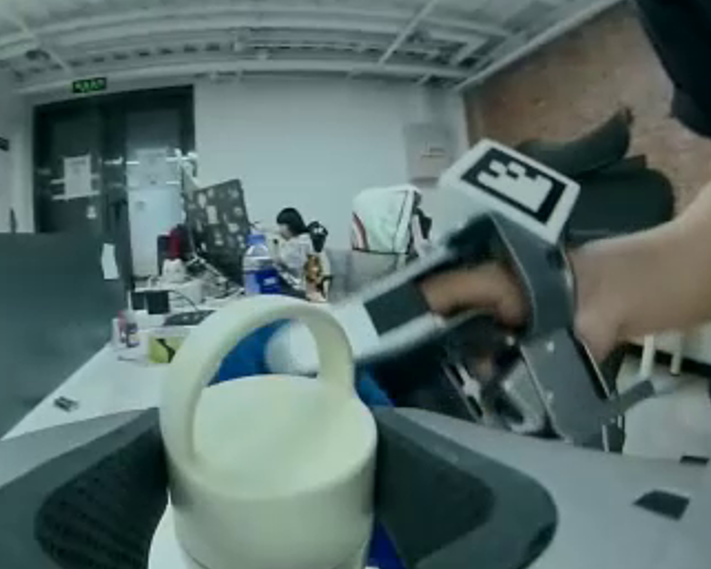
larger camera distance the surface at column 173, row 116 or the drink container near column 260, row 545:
surface at column 173, row 116
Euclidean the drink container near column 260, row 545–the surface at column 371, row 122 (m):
3.9
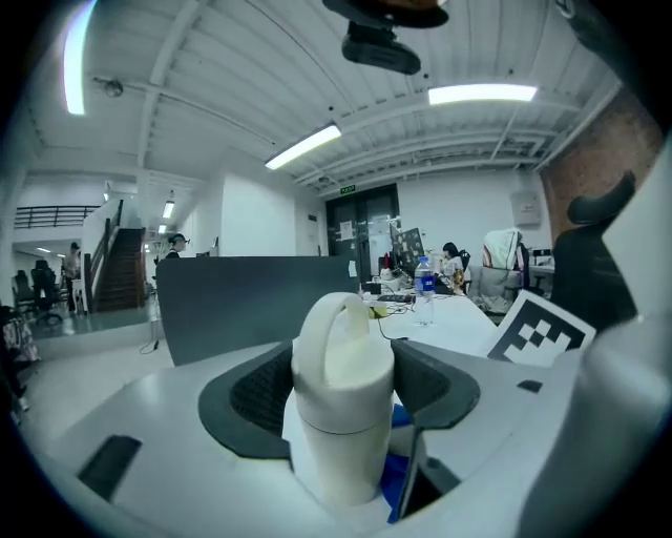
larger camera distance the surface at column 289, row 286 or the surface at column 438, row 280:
surface at column 438, row 280
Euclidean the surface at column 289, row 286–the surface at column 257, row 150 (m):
2.8
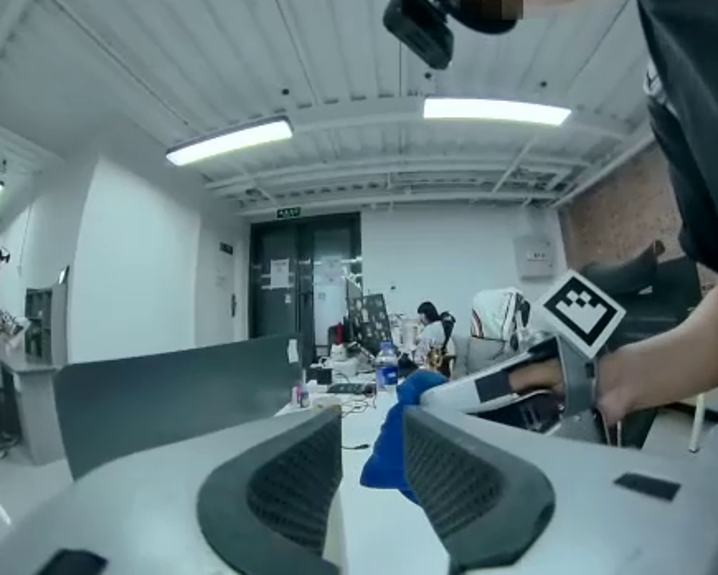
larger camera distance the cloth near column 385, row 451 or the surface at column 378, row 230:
surface at column 378, row 230
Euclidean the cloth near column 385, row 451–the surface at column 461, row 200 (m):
3.9
